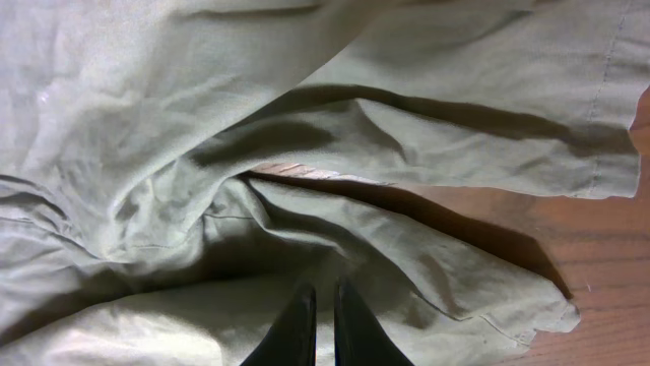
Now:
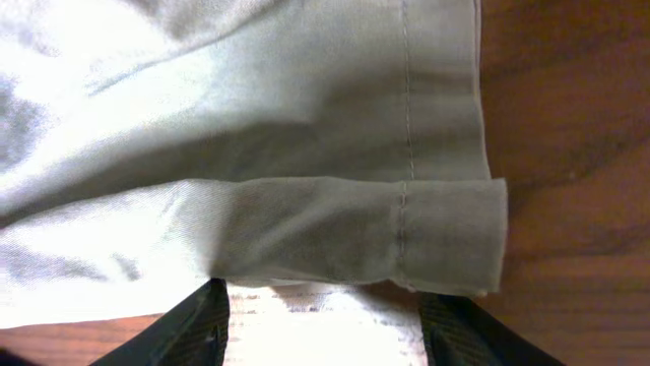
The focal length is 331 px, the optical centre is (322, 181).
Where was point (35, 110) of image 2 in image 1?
out of view
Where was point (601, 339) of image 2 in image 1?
out of view
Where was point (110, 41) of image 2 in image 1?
out of view
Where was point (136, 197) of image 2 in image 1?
out of view
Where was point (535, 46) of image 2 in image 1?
out of view
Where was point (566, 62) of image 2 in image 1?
out of view
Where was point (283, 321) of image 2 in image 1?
out of view
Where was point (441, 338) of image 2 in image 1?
on the gripper
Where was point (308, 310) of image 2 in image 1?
out of view
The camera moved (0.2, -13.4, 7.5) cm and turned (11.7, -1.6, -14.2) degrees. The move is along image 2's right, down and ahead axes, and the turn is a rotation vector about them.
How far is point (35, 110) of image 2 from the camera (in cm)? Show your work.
In image 1: out of view, so can't triangulate
Depth by eye ≈ 12.0 cm
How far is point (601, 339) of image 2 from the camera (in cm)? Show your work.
In image 1: out of view, so can't triangulate
Depth by eye ≈ 8.6 cm
